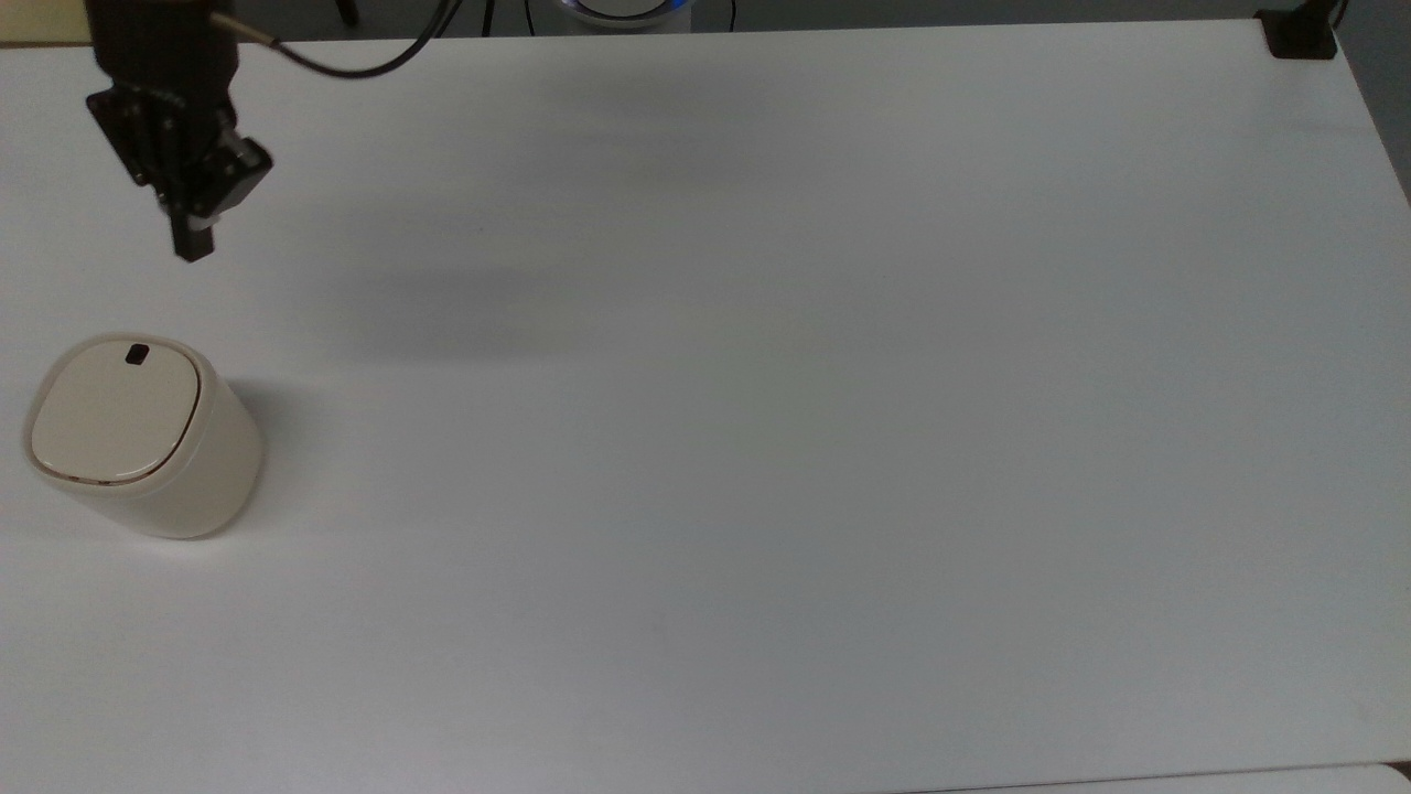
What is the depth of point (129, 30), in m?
0.517
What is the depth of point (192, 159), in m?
0.582
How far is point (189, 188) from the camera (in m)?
0.598
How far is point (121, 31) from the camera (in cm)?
51.7
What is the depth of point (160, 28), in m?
0.519
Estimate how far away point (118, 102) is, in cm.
59.5
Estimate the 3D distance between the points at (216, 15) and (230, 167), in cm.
8.1
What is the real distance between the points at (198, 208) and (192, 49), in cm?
10.2
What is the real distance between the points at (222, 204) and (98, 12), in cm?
12.4
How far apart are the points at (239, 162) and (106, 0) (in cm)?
10.0
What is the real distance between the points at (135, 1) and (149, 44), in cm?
2.2
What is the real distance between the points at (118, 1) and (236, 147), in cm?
9.1
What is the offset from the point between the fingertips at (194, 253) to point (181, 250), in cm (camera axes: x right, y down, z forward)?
-0.1, 0.1, -1.4
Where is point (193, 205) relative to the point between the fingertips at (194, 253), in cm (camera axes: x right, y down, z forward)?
1.8, -2.4, -3.6
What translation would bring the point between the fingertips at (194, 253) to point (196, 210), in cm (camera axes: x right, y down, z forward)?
2.3, -2.0, -4.2
